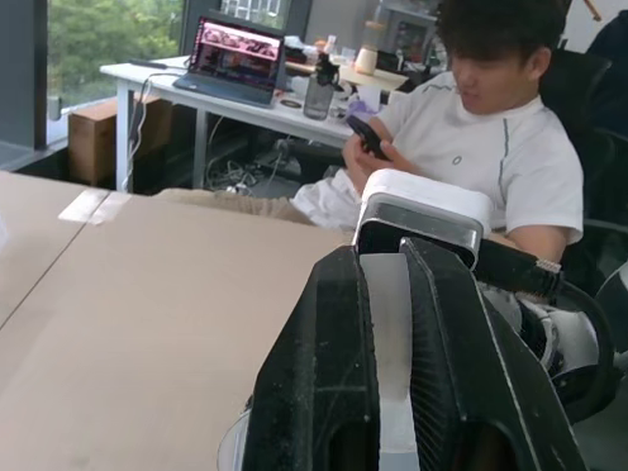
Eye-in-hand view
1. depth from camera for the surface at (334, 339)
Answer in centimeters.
6.6
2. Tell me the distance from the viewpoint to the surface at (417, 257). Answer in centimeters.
8.8
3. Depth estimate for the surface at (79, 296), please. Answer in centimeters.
45.4
